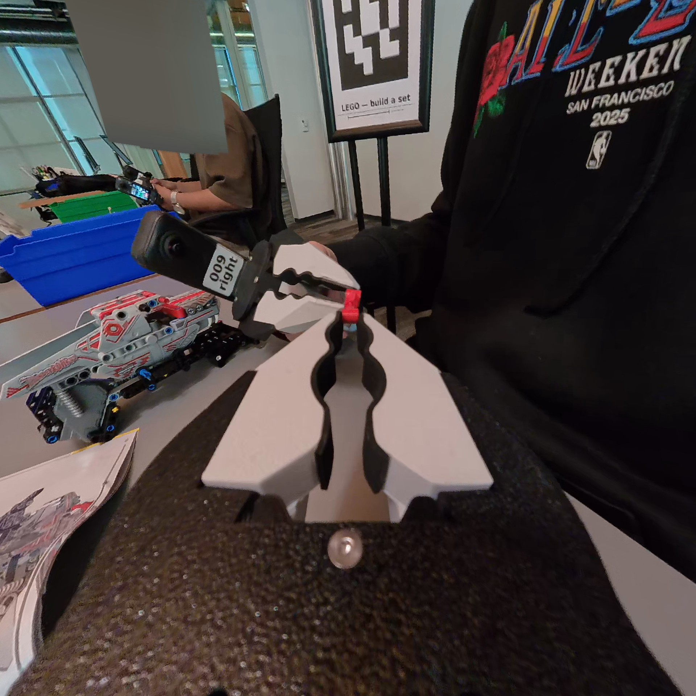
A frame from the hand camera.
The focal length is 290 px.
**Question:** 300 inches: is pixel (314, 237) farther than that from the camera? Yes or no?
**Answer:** no

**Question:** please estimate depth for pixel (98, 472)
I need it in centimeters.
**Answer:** It's about 21.0 centimeters away.

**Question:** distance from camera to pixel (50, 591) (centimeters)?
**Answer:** It's 16.1 centimeters away.

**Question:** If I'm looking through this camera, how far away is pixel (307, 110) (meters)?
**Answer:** About 3.412 meters.

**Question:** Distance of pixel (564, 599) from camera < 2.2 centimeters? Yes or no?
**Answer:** no

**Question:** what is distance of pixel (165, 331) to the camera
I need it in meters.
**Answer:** Roughly 0.254 meters from the viewpoint.

